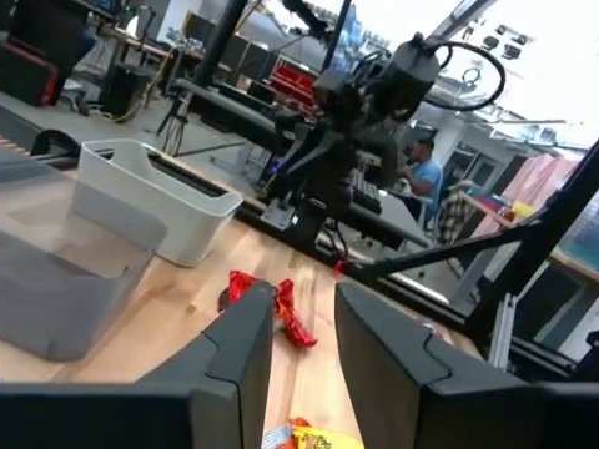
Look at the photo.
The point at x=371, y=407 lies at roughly 8cm from the camera.
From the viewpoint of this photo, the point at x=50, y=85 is 343cm away.
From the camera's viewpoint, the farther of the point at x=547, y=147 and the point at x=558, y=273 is the point at x=547, y=147.
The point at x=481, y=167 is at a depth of 407cm.
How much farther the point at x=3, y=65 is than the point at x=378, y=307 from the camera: 321cm.
